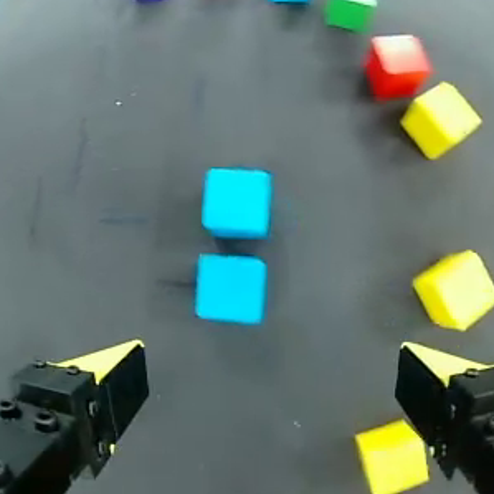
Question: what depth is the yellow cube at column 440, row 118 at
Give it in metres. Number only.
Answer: 0.177

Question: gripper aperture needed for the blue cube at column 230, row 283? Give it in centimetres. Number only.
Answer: 3.3

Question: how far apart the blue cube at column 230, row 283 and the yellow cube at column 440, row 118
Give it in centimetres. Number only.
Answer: 14.8

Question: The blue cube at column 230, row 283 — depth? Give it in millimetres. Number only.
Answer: 168

